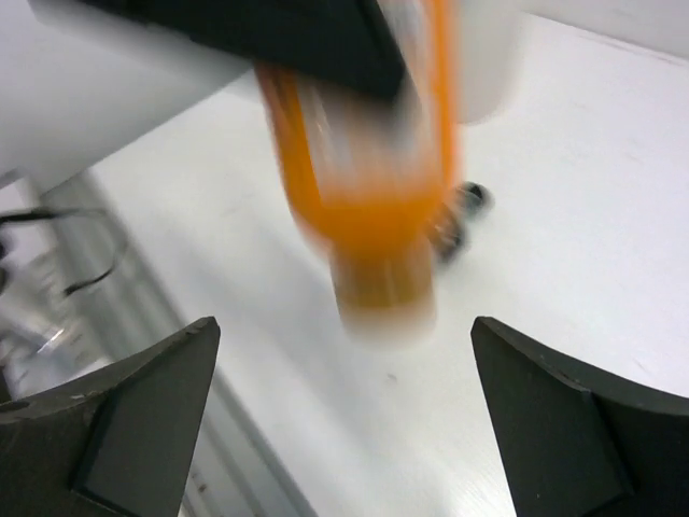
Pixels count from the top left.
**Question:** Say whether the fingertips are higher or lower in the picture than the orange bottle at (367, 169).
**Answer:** lower

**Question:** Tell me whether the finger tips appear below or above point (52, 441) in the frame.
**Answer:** above

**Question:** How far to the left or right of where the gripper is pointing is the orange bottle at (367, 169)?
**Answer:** right: 0.8 cm

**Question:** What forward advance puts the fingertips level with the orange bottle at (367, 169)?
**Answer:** 2.6 cm

